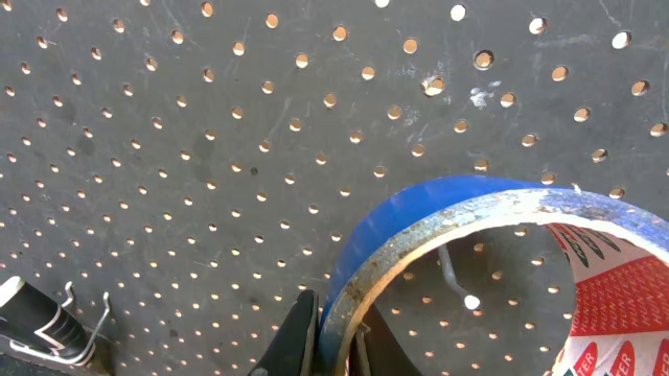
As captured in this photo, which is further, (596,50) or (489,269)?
(489,269)

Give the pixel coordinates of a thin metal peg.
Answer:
[452,274]

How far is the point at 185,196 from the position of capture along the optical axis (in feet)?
0.561

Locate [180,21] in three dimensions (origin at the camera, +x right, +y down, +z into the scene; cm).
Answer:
(-6.2, -6.9, 13.8)

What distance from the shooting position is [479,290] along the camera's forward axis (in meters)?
0.162

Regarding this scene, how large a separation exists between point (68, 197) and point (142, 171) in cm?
5.8

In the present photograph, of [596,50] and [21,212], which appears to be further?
[21,212]

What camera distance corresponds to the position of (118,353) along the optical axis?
249 millimetres

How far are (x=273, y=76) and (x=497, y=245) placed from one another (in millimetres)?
120

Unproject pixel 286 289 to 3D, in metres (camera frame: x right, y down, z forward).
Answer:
(-0.025, 0.054, 0.187)

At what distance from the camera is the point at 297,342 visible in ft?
0.229

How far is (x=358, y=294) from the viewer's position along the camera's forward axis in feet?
0.235

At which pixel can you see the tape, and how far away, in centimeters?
(439, 224), 6.8 centimeters

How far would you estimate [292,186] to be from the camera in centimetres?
15.8

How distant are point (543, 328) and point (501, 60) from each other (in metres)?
0.128

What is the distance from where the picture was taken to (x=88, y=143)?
0.566 feet

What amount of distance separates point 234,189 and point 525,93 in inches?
5.06

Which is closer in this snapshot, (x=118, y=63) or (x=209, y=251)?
(x=118, y=63)

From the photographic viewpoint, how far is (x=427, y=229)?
68mm
